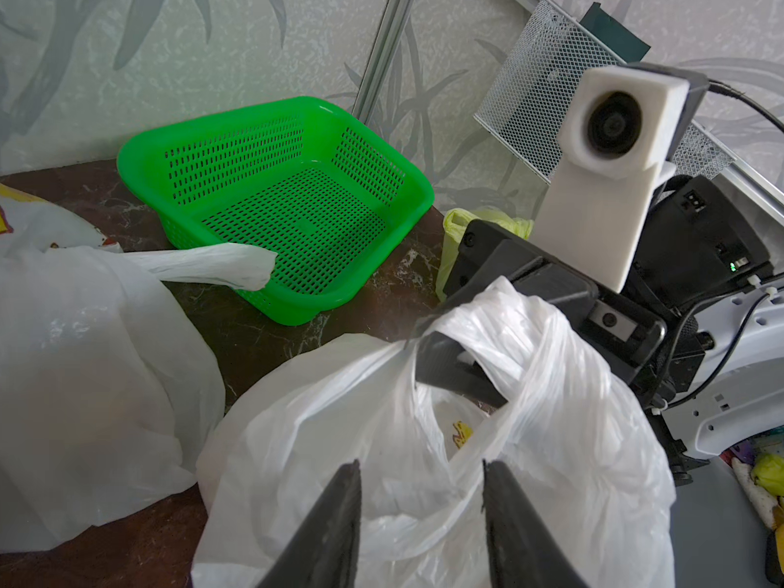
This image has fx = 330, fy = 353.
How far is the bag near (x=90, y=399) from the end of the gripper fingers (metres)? 0.236 metres
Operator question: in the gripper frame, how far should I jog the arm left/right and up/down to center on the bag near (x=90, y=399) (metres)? left: 0.208 metres and down: 0.061 metres
